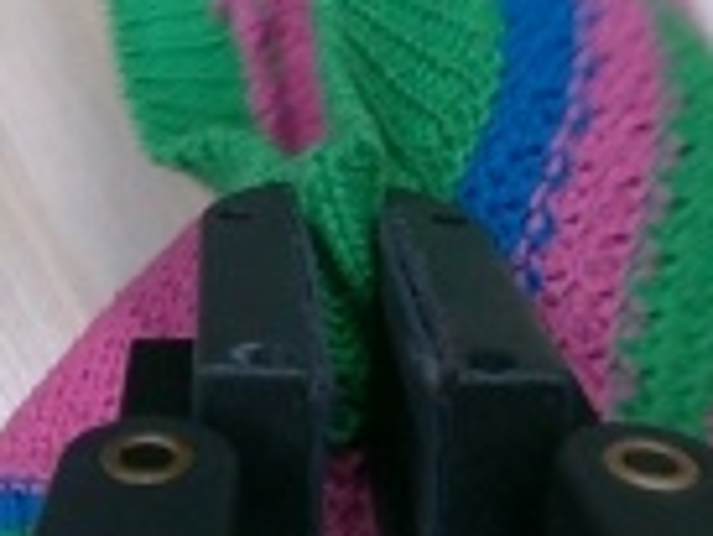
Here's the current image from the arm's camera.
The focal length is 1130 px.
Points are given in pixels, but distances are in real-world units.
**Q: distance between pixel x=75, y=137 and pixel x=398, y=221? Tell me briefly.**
Just about 10.9 cm.

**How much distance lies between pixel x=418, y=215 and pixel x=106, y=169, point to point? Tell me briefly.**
roughly 10.2 cm

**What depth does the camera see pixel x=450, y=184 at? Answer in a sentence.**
That's 12.9 cm.

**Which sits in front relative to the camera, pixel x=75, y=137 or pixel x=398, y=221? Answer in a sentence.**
The closer one is pixel x=398, y=221.

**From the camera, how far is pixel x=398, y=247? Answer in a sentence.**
Its depth is about 9.9 cm.

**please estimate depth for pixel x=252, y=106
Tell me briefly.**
Maybe 15.1 cm.

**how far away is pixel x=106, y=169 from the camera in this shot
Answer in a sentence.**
That's 19.6 cm.

